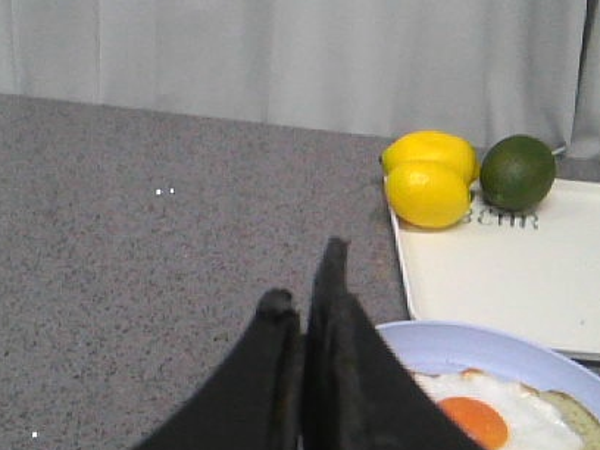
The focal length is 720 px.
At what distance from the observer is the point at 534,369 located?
46.2cm

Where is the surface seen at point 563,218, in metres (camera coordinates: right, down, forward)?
(0.249, -0.006, 0.677)

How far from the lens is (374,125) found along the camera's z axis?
0.810 m

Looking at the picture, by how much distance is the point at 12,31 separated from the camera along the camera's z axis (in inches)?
30.12

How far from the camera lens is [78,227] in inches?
23.27

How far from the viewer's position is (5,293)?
0.512 m

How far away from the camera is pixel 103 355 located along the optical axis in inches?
18.45

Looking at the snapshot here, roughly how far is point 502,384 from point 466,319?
0.325 ft

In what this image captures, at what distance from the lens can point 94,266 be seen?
546 millimetres

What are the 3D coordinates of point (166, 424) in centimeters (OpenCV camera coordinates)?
(-1.4, 2.1, 7.9)

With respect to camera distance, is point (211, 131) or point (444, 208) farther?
point (211, 131)

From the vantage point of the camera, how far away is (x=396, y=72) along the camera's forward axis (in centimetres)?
77.6

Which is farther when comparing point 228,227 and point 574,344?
point 228,227

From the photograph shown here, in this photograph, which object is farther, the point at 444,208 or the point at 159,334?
the point at 444,208

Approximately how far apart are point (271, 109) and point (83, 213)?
272 mm

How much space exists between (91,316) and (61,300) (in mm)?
29

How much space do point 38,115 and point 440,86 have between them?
17.02 inches

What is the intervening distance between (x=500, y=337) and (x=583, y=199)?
0.307m

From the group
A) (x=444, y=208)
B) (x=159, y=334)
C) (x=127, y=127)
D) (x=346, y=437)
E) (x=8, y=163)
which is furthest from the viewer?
(x=127, y=127)

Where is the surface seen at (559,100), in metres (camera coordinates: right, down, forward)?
(0.282, -0.135, 0.772)

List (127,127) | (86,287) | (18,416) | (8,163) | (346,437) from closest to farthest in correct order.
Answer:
(346,437) < (18,416) < (86,287) < (8,163) < (127,127)

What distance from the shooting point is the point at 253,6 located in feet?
2.426

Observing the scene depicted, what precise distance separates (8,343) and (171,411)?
120 mm
